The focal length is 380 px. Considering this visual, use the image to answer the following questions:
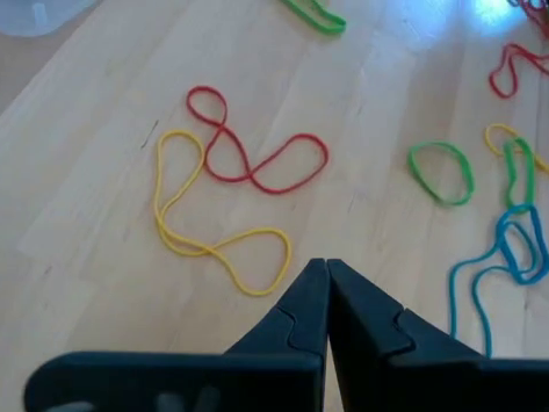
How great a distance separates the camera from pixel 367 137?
289 millimetres

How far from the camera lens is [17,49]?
0.744 ft

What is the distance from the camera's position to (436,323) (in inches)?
9.99

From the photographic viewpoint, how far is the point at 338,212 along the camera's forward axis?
25.9 centimetres

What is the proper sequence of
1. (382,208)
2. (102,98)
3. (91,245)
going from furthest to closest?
(382,208)
(102,98)
(91,245)

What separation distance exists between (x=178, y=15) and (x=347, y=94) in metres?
0.14

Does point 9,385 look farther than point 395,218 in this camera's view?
No

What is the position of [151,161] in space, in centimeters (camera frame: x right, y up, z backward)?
(-7.5, 2.7, -22.9)

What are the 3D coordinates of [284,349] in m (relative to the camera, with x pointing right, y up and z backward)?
(0.002, -0.022, -0.058)

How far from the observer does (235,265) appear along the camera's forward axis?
8.83 inches

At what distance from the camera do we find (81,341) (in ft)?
0.61

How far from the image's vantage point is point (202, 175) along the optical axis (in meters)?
0.24

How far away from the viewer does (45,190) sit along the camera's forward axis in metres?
0.20

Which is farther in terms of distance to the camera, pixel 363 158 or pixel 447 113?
pixel 447 113

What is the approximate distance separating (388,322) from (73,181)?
0.654 ft

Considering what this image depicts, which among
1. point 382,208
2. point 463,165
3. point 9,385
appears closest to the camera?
point 9,385

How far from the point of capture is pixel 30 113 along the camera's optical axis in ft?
0.71

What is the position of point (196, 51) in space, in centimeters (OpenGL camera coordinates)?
(-5.5, 10.9, -26.6)

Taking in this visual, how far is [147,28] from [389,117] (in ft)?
0.63

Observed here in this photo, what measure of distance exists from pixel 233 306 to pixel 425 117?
22.5cm

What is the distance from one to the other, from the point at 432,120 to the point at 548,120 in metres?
0.15

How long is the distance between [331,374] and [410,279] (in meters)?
0.09

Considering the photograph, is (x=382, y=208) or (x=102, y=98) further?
(x=382, y=208)
